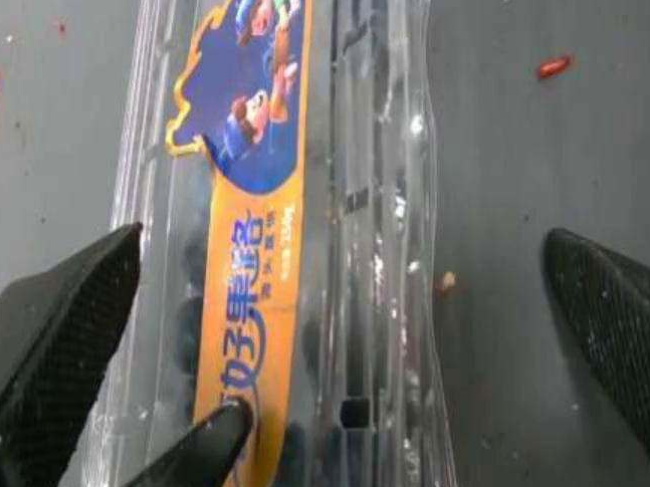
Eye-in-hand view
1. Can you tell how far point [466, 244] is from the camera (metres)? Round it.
Approx. 0.13 metres.
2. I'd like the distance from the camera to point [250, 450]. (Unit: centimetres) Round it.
Approx. 11 centimetres.
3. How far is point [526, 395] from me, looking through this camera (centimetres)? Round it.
Approx. 12 centimetres.
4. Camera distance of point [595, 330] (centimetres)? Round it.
Approx. 11 centimetres.
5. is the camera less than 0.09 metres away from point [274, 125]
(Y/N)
N.
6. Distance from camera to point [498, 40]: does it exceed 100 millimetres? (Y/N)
Y.
